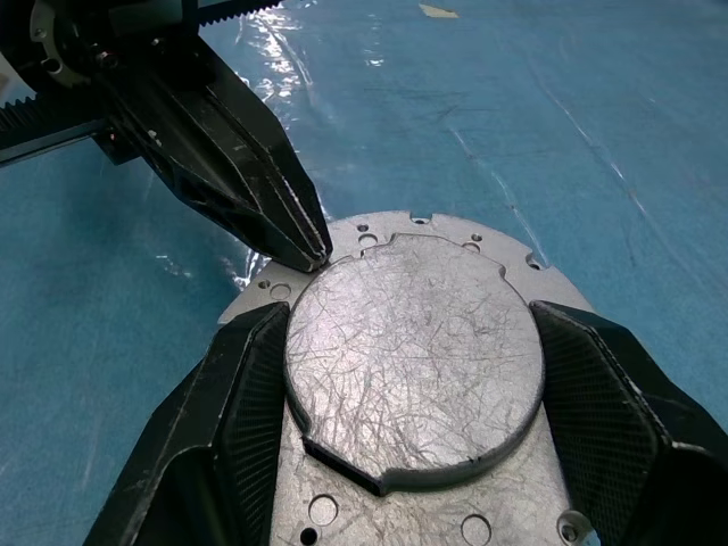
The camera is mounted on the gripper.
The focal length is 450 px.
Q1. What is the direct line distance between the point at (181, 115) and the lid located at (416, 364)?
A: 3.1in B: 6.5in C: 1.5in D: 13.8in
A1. A

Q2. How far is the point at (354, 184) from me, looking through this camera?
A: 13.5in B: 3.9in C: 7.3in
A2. C

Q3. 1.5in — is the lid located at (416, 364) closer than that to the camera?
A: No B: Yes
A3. A

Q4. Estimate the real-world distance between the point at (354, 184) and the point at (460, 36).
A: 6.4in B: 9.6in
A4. A

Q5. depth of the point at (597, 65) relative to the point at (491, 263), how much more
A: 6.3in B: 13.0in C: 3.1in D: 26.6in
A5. A

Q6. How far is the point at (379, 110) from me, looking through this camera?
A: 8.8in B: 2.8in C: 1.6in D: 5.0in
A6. A

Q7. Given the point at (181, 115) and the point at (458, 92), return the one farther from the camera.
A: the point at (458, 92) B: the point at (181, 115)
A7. A

